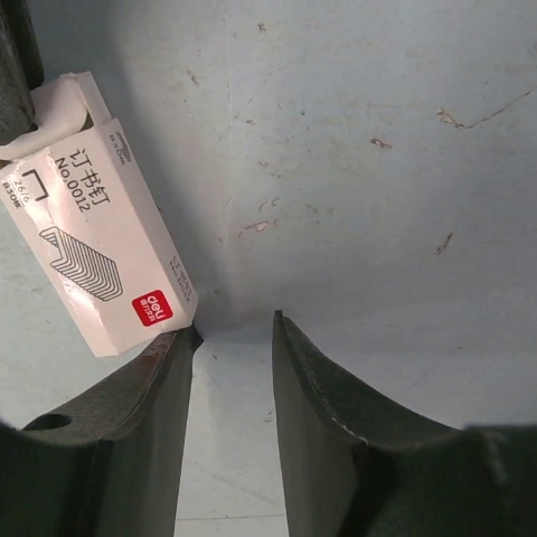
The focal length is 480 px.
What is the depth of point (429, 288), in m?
0.148
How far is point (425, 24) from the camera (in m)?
0.113
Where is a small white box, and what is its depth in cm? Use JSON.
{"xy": [72, 189], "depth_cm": 11.1}
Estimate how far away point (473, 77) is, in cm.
11.9
